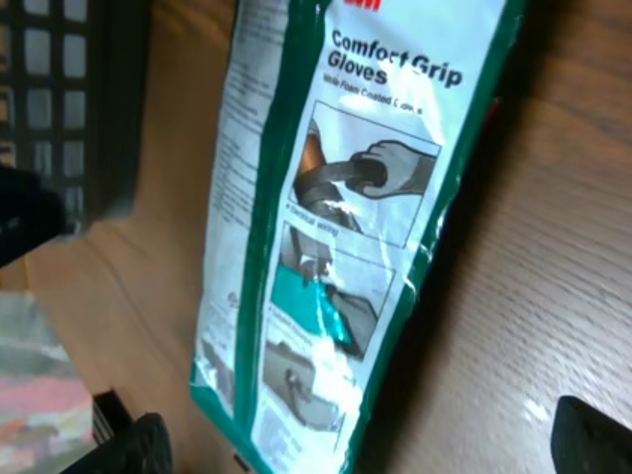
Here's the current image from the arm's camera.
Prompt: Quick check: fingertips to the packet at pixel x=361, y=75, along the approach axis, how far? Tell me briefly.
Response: It's 10.4 cm.

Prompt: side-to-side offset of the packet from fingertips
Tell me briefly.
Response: From here, 0.4 cm to the right.

